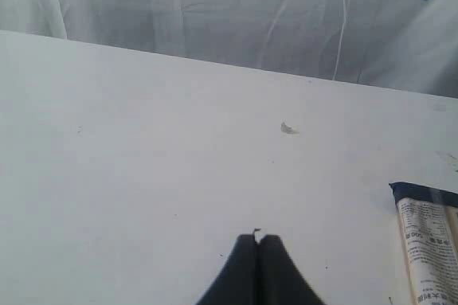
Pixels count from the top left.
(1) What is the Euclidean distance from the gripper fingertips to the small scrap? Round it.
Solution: Roughly 17 inches
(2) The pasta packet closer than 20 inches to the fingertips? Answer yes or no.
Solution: Yes
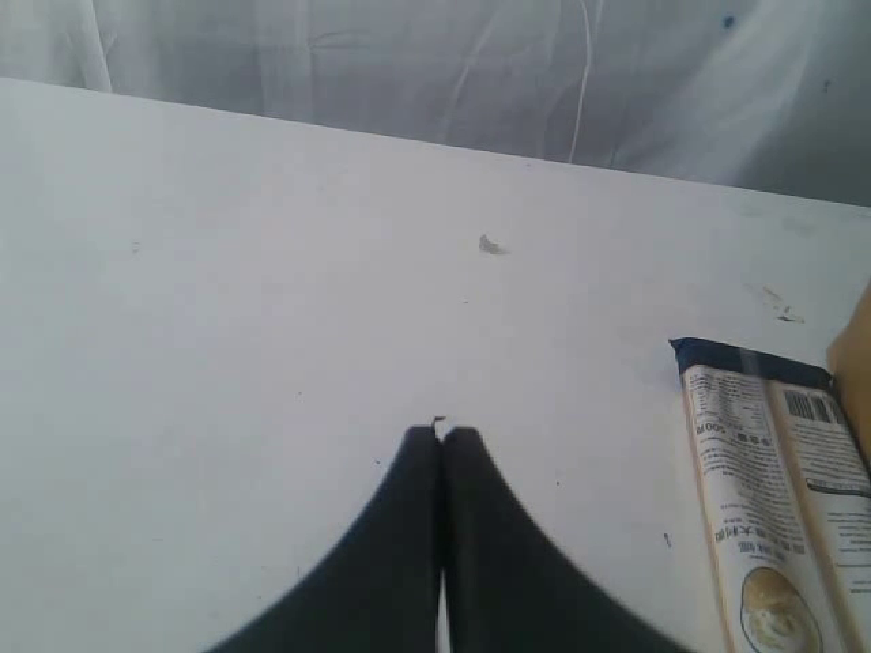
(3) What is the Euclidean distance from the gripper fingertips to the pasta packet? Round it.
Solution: Roughly 10 inches
